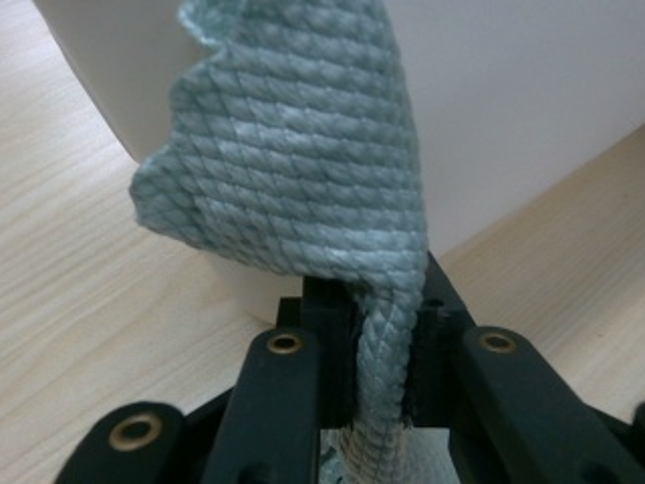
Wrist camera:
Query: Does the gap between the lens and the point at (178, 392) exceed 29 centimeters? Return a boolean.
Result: false
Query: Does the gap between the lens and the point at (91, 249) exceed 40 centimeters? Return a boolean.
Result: false
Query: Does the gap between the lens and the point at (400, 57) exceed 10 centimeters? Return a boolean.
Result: false
